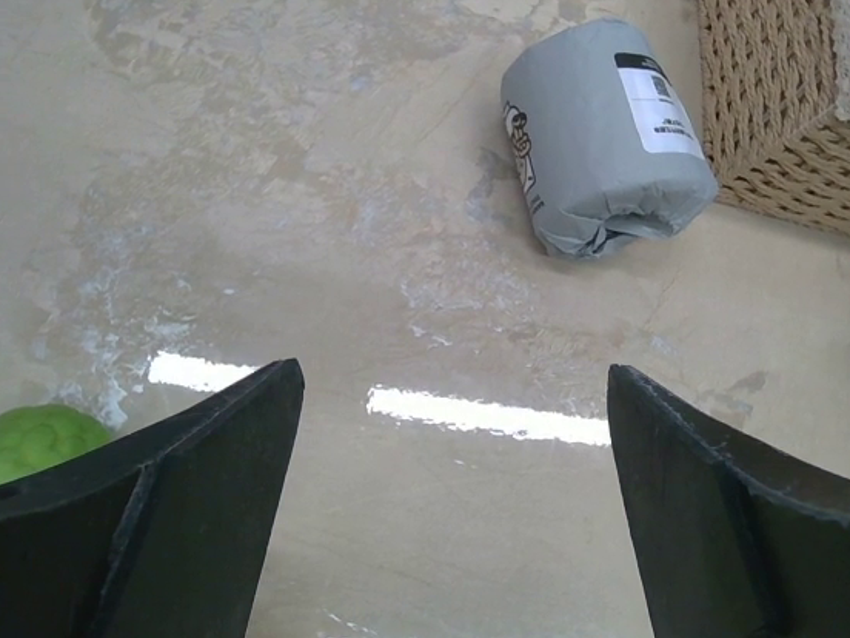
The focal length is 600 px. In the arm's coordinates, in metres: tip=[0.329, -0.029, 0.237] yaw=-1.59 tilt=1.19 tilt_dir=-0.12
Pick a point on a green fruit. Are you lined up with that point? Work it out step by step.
Green fruit: at (30, 439)
Spot straight below the gripper: (369, 442)
Gap right in the picture ≈ -0.149 m
Gap up in the picture ≈ -0.007 m
Picture right, in the arm's axes = (cos(yaw), sin(yaw)) = (cos(-1.59), sin(-1.59)) = (-0.019, -1.000)
Picture up, in the arm's axes = (-sin(yaw), cos(yaw)) = (1.000, -0.019)
Move = gap right × picture right + gap up × picture up = -0.149 × (-0.019, -1.000) + (-0.007) × (1.000, -0.019) = (-0.004, 0.149) m
Goal = tip + move = (0.329, -0.029) + (-0.004, 0.149) = (0.325, 0.120) m
Distance to move = √((-0.004)² + 0.149²) = 0.149 m
Lined up (within 0.02 m)? 0.149 ≥ 0.02, so no
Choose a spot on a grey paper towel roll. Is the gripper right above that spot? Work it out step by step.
Grey paper towel roll: at (615, 170)
Spot straight below the gripper: (369, 442)
Gap right in the picture ≈ 0.118 m
Gap up in the picture ≈ 0.143 m
Picture right, in the arm's axes = (cos(yaw), sin(yaw)) = (cos(-1.59), sin(-1.59)) = (-0.019, -1.000)
Picture up, in the arm's axes = (-sin(yaw), cos(yaw)) = (1.000, -0.019)
Move = gap right × picture right + gap up × picture up = 0.118 × (-0.019, -1.000) + 0.143 × (1.000, -0.019) = (0.141, -0.121) m
Goal = tip + move = (0.329, -0.029) + (0.141, -0.121) = (0.470, -0.150) m
Distance to move = √(0.141² + (-0.121)²) = 0.186 m
Lined up (within 0.02 m)? 0.186 ≥ 0.02, so no
